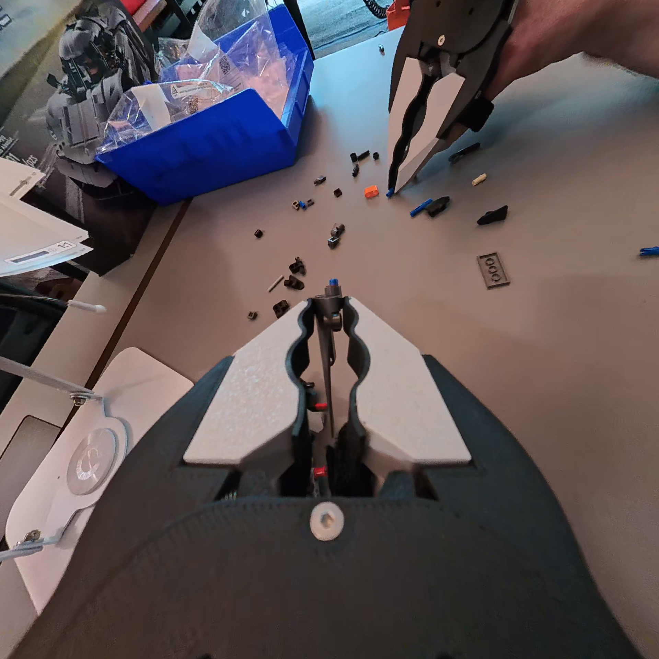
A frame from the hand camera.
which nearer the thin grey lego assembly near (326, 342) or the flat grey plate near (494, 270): The thin grey lego assembly
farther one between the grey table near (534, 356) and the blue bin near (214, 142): The blue bin
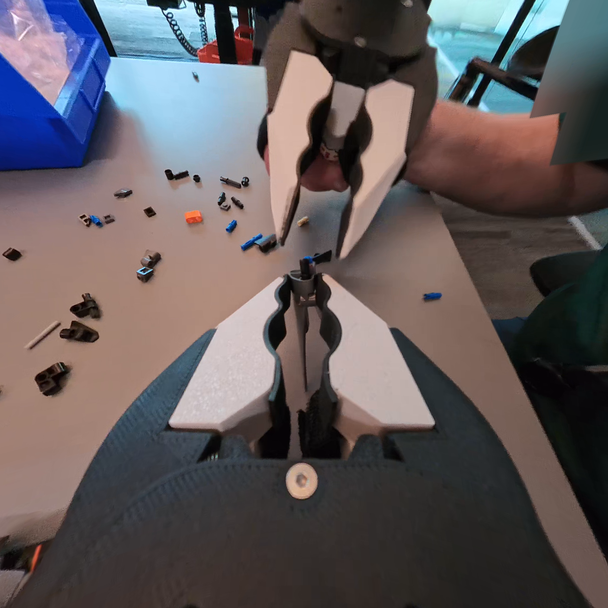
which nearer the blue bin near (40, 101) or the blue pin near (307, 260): The blue pin
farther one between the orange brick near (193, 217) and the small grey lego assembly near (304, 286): The orange brick
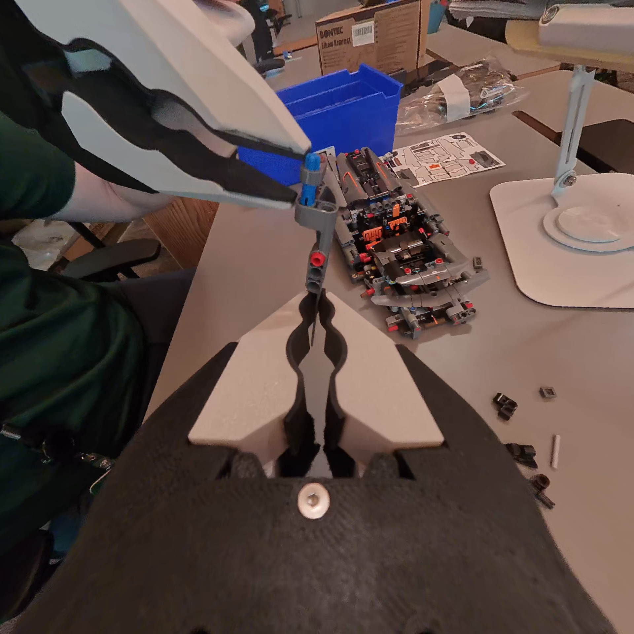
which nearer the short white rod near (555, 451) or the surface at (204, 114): The surface at (204, 114)
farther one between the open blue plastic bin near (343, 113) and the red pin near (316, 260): The open blue plastic bin
